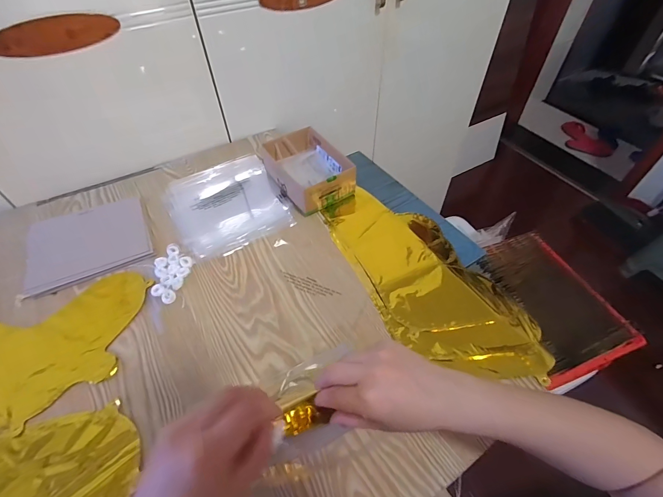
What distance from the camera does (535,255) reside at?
924 mm

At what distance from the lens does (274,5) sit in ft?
2.277

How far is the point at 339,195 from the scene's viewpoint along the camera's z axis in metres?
0.672

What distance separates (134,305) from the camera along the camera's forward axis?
20.62 inches

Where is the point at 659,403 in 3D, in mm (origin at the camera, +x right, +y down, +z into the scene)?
(1465, 691, 1471)

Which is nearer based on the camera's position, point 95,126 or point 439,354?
point 439,354

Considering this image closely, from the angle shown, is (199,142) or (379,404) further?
(199,142)

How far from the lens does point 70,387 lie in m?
0.449

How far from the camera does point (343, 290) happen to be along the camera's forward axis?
548 mm

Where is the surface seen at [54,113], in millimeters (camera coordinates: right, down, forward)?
(-555, -271, 659)

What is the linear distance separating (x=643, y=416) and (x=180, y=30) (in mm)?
2337

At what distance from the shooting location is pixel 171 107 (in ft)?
2.500

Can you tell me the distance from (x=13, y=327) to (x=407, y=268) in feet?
2.071

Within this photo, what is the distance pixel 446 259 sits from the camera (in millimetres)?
614

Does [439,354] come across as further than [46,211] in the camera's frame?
No

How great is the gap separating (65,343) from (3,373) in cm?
8.1

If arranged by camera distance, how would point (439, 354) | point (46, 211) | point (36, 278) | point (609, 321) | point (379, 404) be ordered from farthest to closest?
point (609, 321)
point (46, 211)
point (36, 278)
point (439, 354)
point (379, 404)

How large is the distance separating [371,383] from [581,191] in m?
2.363

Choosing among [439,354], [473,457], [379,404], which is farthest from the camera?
[439,354]

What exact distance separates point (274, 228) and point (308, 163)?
189 millimetres

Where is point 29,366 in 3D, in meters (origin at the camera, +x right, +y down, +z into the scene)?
(-0.430, 0.168, 0.470)

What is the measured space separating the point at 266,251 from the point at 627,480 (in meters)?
0.526

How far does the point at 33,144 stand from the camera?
662 millimetres
